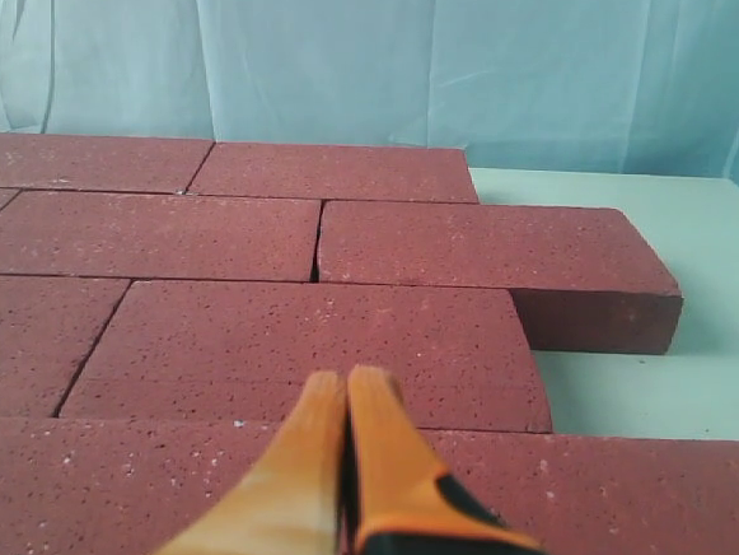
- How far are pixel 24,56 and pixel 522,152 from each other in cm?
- 55.6cm.
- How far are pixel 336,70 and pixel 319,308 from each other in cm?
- 37.2cm.
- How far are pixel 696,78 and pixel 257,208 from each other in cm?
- 47.8cm.
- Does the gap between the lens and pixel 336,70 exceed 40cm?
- Yep.
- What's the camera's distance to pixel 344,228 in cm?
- 46.1cm.
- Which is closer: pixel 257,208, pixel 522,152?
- Pixel 257,208.
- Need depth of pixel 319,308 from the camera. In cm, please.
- 37.7cm.
